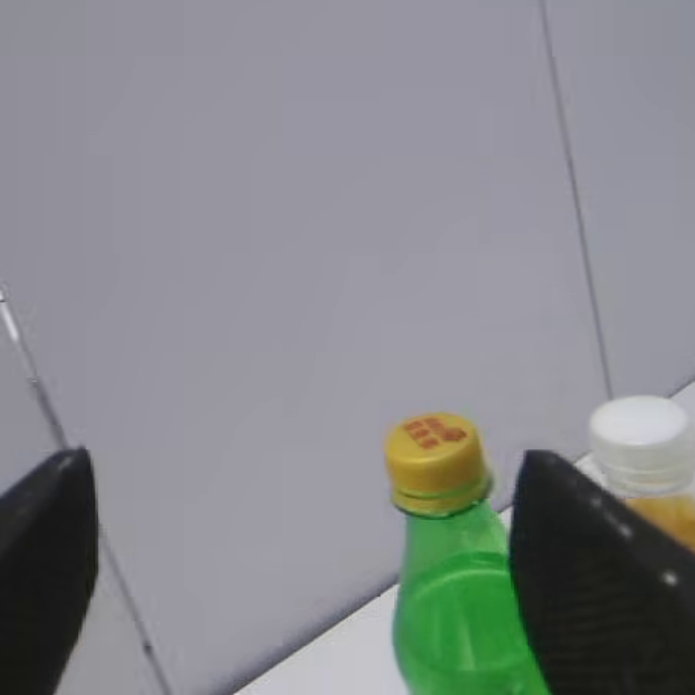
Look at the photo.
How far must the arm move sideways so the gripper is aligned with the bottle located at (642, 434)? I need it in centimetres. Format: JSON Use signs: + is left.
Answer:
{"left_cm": -14.9}
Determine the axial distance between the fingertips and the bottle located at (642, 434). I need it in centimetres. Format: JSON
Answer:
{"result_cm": 18.6}
